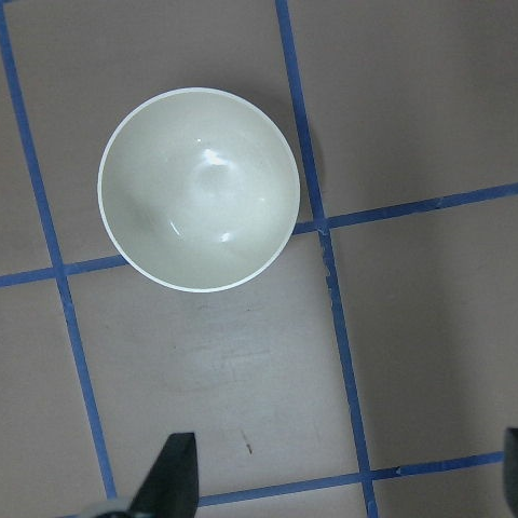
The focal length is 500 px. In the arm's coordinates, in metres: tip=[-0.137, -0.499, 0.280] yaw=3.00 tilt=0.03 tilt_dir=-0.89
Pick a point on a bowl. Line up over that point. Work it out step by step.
Bowl: at (199, 188)
Where the gripper would land: (331, 294)
Error right in the picture ≈ -0.115 m
Error up in the picture ≈ 0.097 m
Picture right, in the arm's axes = (cos(yaw), sin(yaw)) = (cos(3.00), sin(3.00)) = (-0.990, 0.141)
Picture up, in the arm's axes = (-sin(yaw), cos(yaw)) = (-0.141, -0.990)
Move = error right × picture right + error up × picture up = -0.115 × (-0.990, 0.141) + 0.097 × (-0.141, -0.990) = (0.100, -0.112) m
Target = tip + move = (-0.137, -0.499) + (0.100, -0.112) = (-0.037, -0.611) m
Distance to move = √(0.100² + (-0.112)²) = 0.150 m
Lined up already (within 0.02 m)? 0.150 ≥ 0.02, so no
